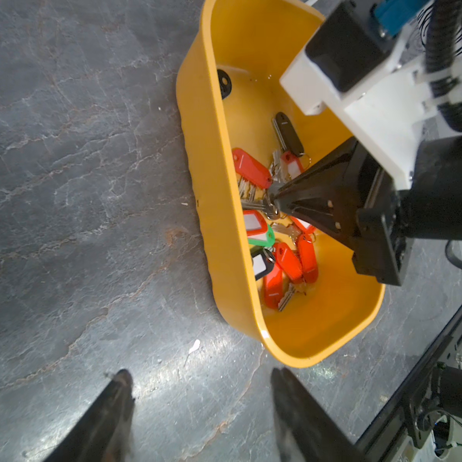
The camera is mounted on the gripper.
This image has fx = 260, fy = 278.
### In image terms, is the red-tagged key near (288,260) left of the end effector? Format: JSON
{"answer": false}

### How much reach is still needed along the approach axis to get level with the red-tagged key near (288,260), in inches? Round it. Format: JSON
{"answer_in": 6}

